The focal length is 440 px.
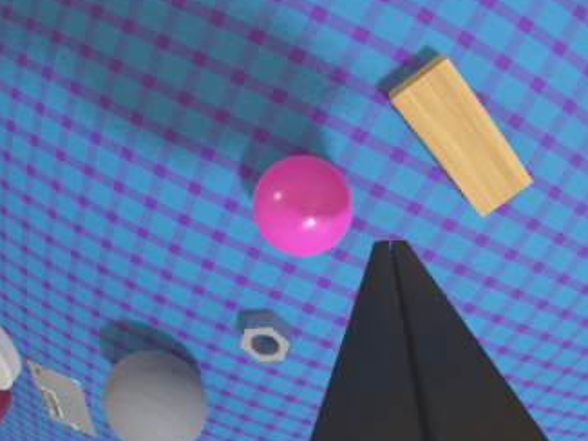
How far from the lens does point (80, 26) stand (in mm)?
185

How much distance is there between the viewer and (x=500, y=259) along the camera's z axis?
21.1 cm

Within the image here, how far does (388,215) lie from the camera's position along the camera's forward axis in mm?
208

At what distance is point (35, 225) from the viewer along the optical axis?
245 mm

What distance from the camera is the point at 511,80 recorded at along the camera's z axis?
0.552 ft

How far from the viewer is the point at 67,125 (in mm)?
210

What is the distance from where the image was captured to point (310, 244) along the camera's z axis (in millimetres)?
173

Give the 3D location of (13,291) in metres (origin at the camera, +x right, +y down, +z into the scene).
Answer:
(-0.208, 0.055, 0.279)

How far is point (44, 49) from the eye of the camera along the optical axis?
193mm

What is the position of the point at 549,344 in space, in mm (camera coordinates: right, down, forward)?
(156, 81, 235)
